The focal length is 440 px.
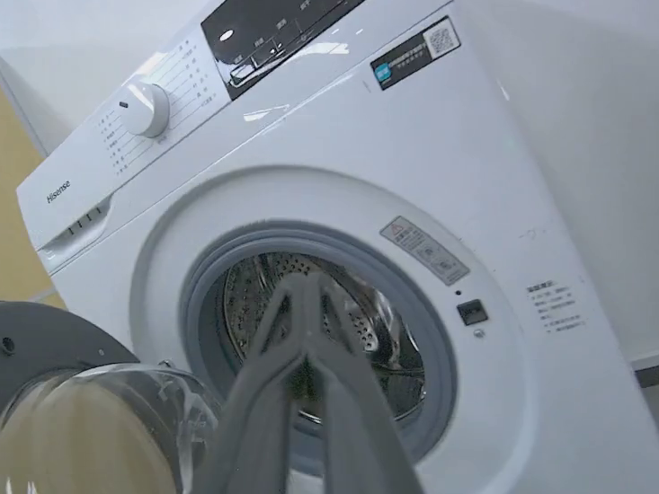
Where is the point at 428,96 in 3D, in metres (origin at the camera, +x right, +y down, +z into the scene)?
(0.077, -0.118, 0.356)

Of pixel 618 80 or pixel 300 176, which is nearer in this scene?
pixel 300 176

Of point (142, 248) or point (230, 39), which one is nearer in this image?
point (230, 39)

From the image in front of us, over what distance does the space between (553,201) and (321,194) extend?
19.7 centimetres

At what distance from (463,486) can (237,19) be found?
0.53 meters

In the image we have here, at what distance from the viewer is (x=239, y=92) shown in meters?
0.42

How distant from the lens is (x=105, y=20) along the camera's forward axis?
1.12 metres

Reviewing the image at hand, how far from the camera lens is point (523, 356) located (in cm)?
41.3

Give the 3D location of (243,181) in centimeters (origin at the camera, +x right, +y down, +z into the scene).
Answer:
(-9.0, -6.8, 45.9)

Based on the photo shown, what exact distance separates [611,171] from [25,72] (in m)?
1.53

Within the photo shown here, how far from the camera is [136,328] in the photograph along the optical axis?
1.891ft

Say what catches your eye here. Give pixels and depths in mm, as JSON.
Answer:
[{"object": "washing machine", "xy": [356, 141], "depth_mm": 388}]

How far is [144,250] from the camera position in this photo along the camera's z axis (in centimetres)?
52.7

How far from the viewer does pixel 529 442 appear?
429 millimetres

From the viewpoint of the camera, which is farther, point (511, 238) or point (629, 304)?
point (629, 304)

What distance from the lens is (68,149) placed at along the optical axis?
0.55 m

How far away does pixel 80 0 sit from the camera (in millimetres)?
1128

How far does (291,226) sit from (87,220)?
0.29 metres
